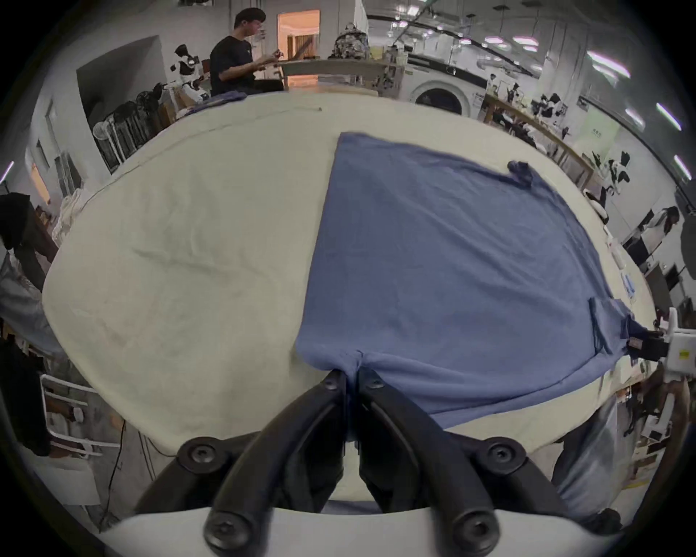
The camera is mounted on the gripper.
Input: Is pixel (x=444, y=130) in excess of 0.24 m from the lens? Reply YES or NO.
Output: YES
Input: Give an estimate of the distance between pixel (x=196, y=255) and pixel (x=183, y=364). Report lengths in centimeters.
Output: 12.0 cm
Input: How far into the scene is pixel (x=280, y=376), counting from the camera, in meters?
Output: 0.150 m
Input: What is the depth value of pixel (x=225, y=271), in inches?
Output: 7.4 in
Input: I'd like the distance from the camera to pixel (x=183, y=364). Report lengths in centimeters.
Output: 14.1 cm
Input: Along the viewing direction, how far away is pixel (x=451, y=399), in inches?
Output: 5.5 in
